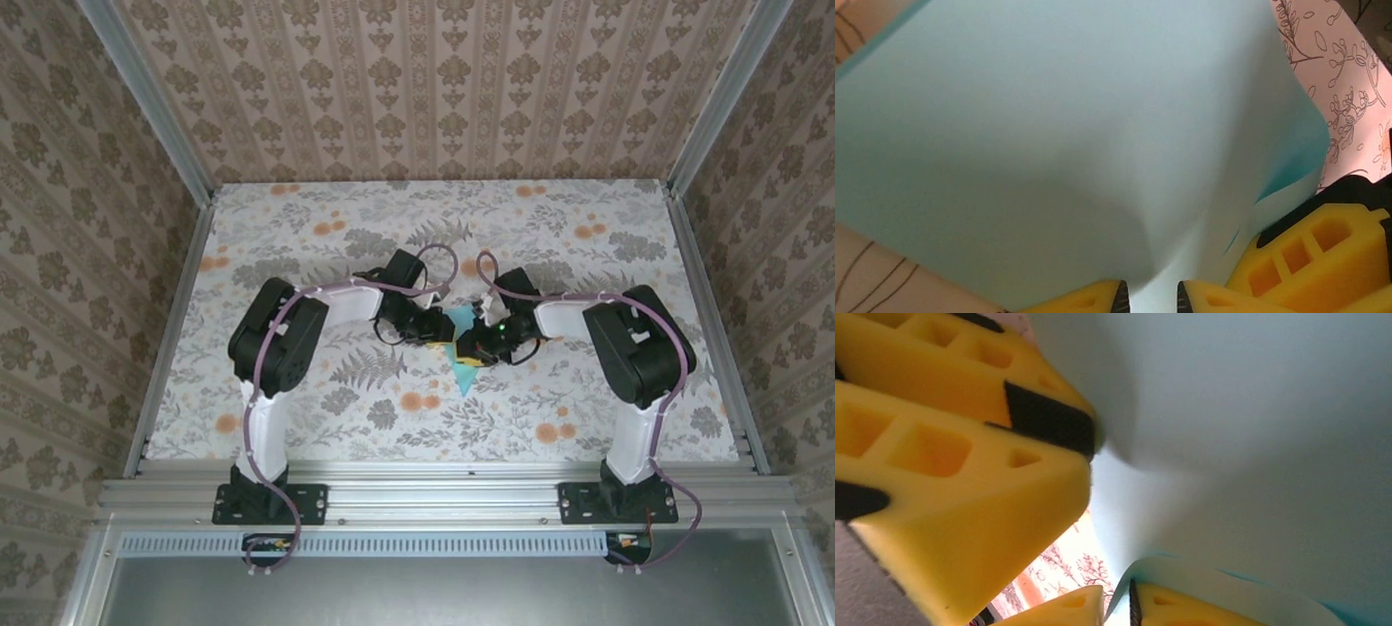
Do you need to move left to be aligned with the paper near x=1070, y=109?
yes

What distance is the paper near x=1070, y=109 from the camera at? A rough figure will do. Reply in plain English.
The camera is 75 mm from the paper near x=1070, y=109.

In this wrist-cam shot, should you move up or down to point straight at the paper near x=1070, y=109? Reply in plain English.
Up, toward the paper near x=1070, y=109.

